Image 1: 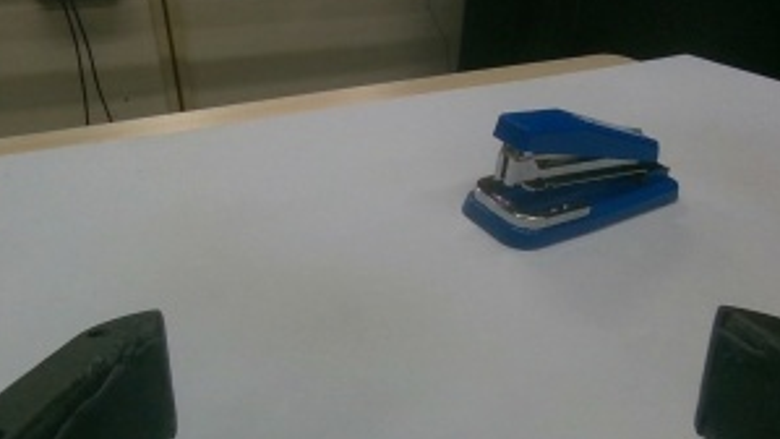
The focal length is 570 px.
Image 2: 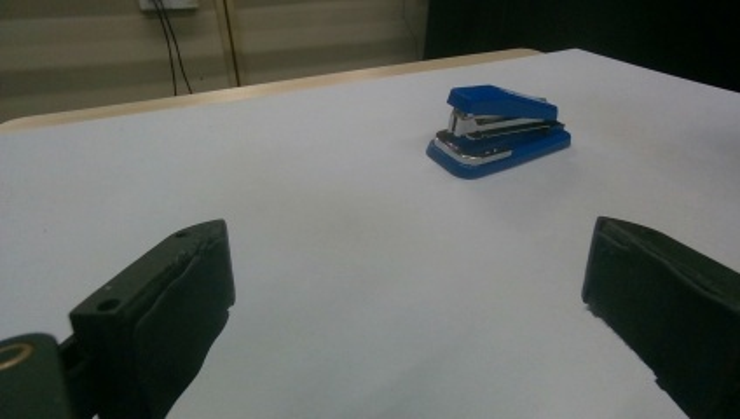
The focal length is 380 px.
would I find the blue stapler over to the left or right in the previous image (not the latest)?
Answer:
Right
